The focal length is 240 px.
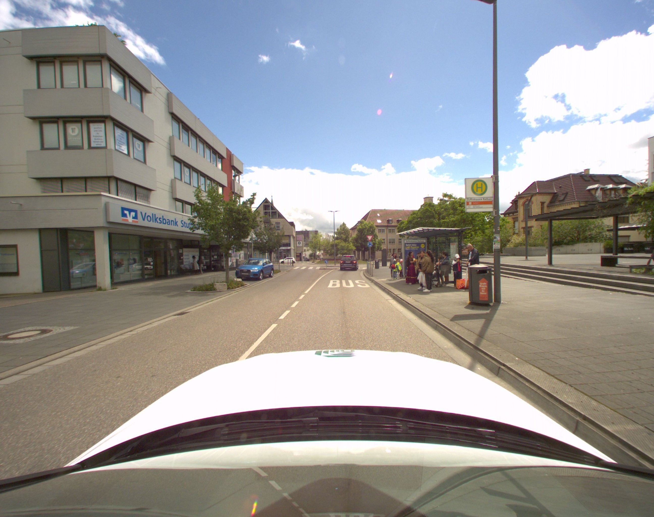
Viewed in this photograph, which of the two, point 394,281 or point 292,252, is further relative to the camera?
point 292,252

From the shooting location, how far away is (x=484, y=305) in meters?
6.33

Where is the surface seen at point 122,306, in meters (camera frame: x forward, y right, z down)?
(8.26, -7.06, 1.65)

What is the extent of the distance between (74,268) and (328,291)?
41.7 ft

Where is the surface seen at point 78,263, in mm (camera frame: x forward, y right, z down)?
(12321, -12750, 333)

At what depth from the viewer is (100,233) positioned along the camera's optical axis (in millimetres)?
14012

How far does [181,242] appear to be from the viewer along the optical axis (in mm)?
21257

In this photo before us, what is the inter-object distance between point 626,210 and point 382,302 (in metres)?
9.57

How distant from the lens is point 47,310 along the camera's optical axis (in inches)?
302

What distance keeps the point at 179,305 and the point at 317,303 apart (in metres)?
4.99

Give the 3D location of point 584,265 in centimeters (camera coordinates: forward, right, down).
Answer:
(1168, 1210, 39)

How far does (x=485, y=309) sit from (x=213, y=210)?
42.0 ft

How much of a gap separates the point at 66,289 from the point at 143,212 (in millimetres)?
4855

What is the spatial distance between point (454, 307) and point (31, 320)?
11212 mm

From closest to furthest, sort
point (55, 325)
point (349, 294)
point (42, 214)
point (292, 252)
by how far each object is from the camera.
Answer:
point (55, 325)
point (349, 294)
point (42, 214)
point (292, 252)

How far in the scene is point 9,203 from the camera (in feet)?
36.6

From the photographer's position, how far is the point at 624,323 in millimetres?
4346

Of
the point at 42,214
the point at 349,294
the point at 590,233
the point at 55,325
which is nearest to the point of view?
the point at 55,325

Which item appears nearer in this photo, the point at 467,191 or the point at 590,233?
the point at 467,191

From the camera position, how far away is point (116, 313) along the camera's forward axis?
7251mm

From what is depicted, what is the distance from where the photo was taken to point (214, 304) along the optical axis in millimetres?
8792

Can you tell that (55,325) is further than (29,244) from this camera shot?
No

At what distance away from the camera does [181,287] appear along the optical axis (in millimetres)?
13247
